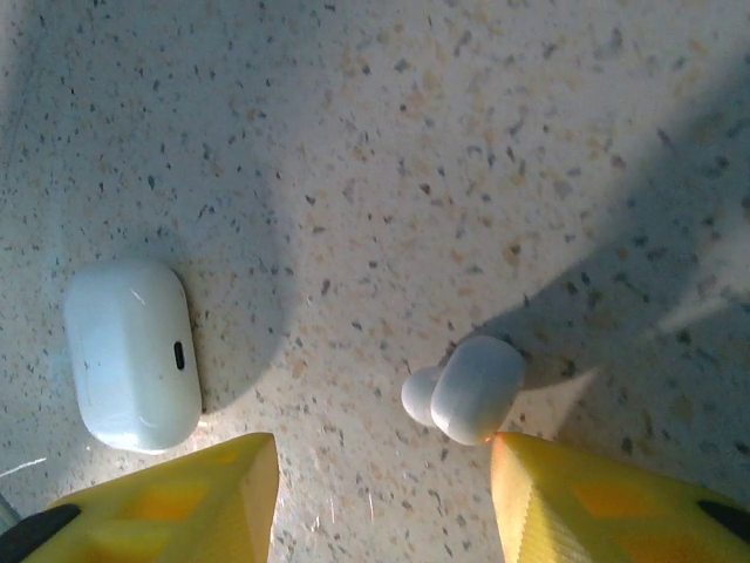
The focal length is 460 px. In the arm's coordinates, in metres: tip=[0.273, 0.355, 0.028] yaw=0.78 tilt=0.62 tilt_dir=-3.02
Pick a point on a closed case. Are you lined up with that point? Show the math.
Closed case: pixel (131, 352)
Where the gripper would land if lowered straight down: (418, 427)
Gap right in the image: about -0.079 m
Gap up in the image: about 0.012 m
Image right, in the arm's axes = (cos(yaw), sin(yaw)) = (cos(0.78), sin(0.78)) = (0.711, 0.703)
Image up, in the arm's axes = (-sin(yaw), cos(yaw)) = (-0.703, 0.711)
Move = gap right * image right + gap up * image up = -0.079 * (0.711, 0.703) + 0.012 * (-0.703, 0.711) = (-0.065, -0.047) m
New position = tip + move = (0.273, 0.355) + (-0.065, -0.047) = (0.208, 0.308) m
Length of the move = sqrt((-0.065)^2 + (-0.047)^2) = 0.080 m
Lined up (within 0.02 m)? 0.080 >= 0.02, so no
